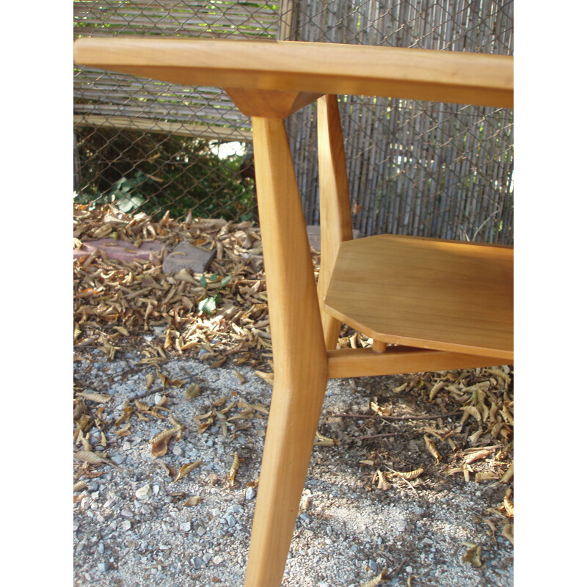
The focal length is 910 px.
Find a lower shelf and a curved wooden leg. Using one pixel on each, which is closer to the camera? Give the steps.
Lower shelf: pixel (427, 293), depth ≈ 117.2 cm
Curved wooden leg: pixel (331, 205), depth ≈ 139.7 cm
Depths: 117.2 < 139.7
Closer to the camera: lower shelf
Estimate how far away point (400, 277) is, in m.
1.216
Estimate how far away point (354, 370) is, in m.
1.079
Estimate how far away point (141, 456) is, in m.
1.395
